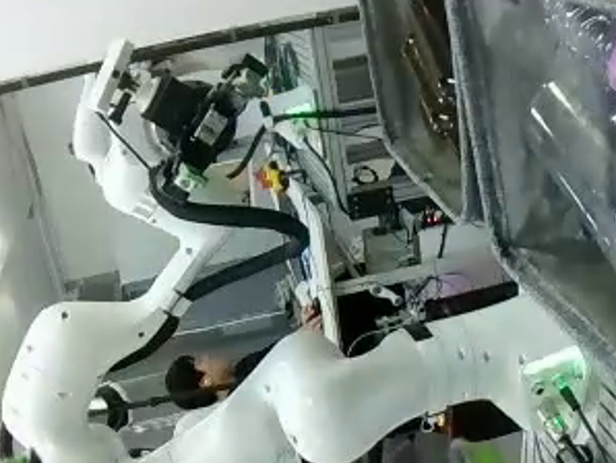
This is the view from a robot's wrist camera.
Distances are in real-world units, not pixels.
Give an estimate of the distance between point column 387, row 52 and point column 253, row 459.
49.3 centimeters
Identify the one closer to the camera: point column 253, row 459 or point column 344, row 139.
Point column 253, row 459
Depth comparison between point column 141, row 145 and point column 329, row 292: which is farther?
Point column 329, row 292
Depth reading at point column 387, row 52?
79.1 centimeters
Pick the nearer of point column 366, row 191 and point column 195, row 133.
Point column 195, row 133
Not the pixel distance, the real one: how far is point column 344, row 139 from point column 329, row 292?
53.3 centimeters
